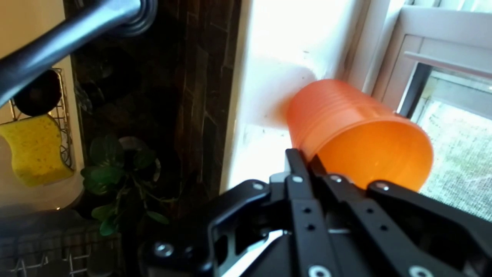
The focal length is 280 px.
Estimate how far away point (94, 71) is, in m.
0.40
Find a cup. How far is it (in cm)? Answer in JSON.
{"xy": [326, 101], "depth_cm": 17.6}
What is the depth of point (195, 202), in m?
0.39
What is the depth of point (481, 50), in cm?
16.0
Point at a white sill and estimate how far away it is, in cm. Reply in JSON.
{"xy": [265, 142], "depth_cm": 23.1}
